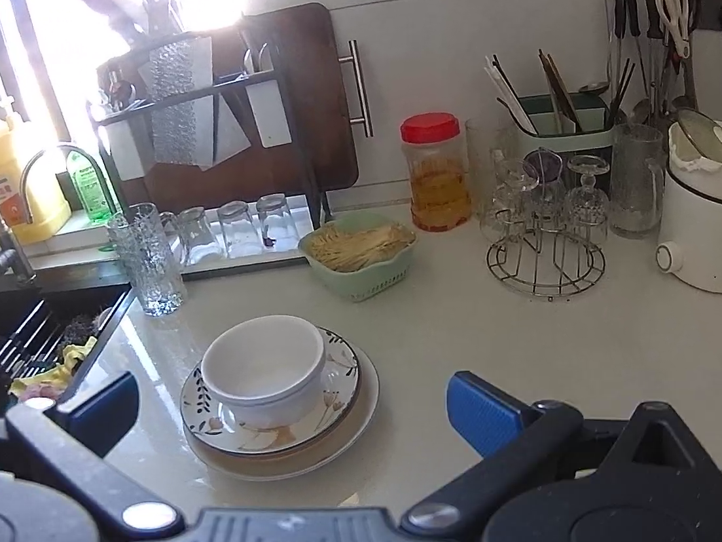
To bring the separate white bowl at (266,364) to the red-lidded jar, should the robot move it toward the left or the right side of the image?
right
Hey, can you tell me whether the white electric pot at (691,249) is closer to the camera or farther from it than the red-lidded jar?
closer
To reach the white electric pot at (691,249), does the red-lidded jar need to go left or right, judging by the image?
right
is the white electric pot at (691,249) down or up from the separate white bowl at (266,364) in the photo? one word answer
up
